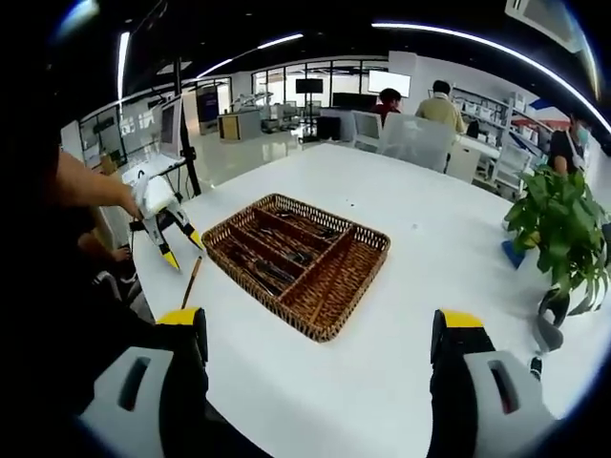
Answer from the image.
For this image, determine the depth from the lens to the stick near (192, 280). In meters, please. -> 0.365 meters.
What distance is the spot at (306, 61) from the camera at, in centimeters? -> 482.8 centimeters.
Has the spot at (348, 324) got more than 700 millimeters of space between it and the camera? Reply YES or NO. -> NO.
